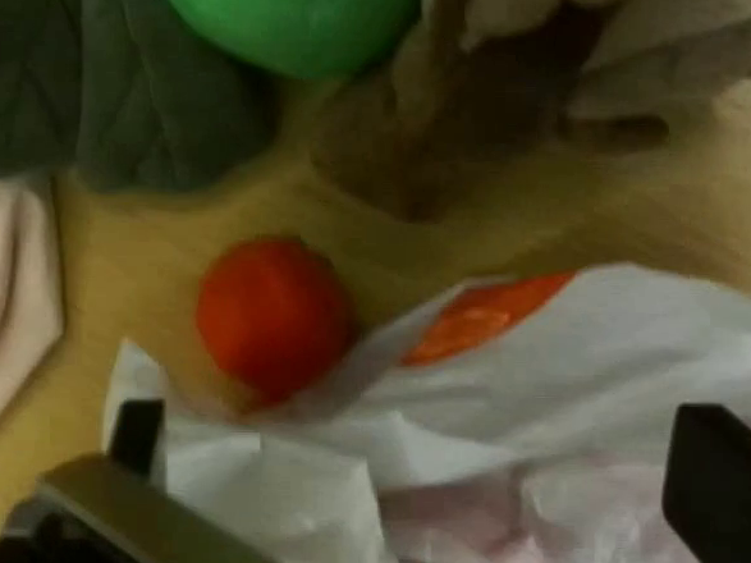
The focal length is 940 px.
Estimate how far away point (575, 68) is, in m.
0.226
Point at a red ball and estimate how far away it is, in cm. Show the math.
Pixel: (273, 315)
Edges: (231, 247), (315, 382)
Apparent size = √((315 - 231)² + (382 - 247)²) = 159 px
Real size ≈ 4.7 cm
Depth = focal length × real size / apparent size = 940 × 4.7 / 159 = 27.8 cm
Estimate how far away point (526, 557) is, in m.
0.265
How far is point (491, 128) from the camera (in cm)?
23.3
